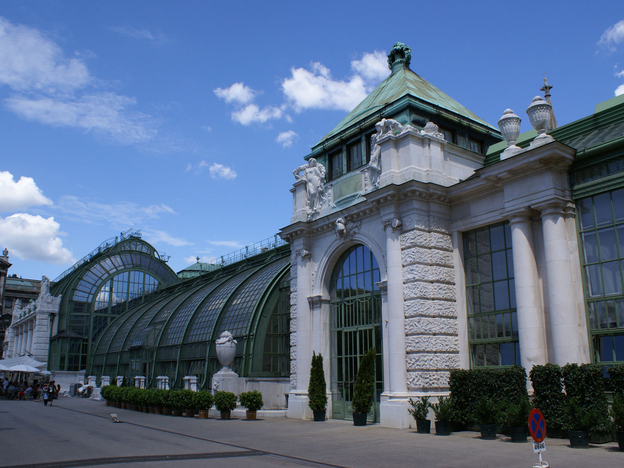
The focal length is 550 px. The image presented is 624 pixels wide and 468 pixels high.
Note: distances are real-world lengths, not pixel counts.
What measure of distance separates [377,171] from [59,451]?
1551cm

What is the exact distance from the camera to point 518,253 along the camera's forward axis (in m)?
18.4

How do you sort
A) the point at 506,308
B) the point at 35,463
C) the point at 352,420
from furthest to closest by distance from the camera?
the point at 352,420, the point at 506,308, the point at 35,463

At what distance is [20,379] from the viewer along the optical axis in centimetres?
5809

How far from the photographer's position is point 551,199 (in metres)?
17.5

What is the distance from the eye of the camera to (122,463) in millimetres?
11697

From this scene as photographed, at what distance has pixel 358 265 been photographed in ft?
80.2

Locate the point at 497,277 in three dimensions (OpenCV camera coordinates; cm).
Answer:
(676, 159, 2005)

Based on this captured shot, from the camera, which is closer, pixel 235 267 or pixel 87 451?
pixel 87 451

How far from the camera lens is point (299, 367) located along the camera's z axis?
25.5 meters

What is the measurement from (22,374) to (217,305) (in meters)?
40.8

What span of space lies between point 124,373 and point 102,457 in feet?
110

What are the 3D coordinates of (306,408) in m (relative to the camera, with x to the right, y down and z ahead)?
(-0.24, 7.83, 24.59)

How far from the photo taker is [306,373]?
25.3 m

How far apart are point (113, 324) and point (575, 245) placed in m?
44.4

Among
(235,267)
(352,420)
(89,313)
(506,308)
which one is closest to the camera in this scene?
(506,308)

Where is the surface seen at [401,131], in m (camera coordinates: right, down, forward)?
(3.66, -4.21, 22.57)

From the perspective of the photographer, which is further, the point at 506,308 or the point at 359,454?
the point at 506,308

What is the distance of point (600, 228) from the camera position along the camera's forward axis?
17101 mm

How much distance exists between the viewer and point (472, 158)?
24.0 meters

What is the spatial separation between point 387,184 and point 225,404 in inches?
472

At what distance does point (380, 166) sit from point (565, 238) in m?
8.27
